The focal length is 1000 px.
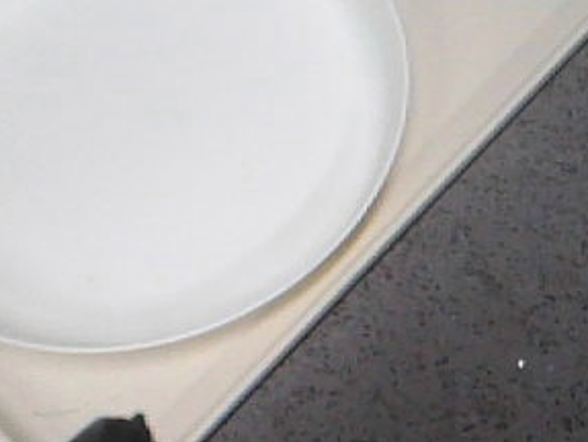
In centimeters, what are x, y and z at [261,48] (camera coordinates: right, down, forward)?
(-1.1, -6.0, 35.6)

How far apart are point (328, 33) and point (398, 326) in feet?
0.358

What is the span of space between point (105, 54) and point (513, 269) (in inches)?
6.42

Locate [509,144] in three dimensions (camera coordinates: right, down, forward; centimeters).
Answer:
(7.2, -2.6, 33.1)

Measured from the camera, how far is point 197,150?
34.2 centimetres

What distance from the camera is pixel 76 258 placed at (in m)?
0.329

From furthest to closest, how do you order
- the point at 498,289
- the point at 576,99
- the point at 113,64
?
the point at 113,64 → the point at 576,99 → the point at 498,289

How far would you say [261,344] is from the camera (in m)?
0.307

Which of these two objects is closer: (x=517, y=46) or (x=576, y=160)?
(x=576, y=160)

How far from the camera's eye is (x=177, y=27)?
365 mm

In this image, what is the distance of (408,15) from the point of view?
1.175ft

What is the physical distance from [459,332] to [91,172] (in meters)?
0.134

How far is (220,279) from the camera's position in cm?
31.8

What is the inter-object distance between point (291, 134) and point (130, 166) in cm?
5.5

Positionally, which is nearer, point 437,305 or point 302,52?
point 437,305

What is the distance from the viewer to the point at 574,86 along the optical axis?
337 millimetres

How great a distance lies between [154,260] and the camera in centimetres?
32.5

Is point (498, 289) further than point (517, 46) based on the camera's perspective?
No

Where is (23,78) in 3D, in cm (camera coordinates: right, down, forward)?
(-9.4, -5.0, 36.5)

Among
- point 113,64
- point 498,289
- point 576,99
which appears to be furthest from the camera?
point 113,64

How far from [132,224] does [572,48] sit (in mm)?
157

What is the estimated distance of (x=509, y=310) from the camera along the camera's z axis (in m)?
0.305

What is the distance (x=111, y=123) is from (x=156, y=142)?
0.018m
